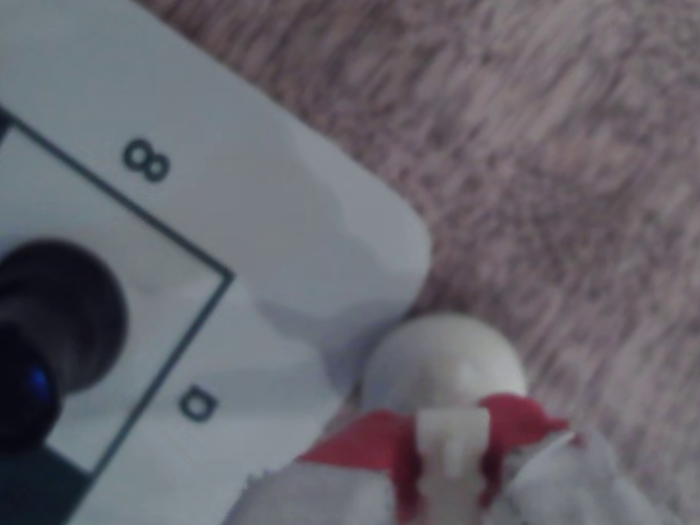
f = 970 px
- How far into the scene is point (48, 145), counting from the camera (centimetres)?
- About 12.4 cm.
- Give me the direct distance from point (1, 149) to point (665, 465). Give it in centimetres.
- Just about 10.9 cm.
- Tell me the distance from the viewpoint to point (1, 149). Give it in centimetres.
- Depth: 12.3 cm.
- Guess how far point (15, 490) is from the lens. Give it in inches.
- The depth is 5.3 in.
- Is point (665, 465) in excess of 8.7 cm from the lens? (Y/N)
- Y
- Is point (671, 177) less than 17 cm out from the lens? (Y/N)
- Y
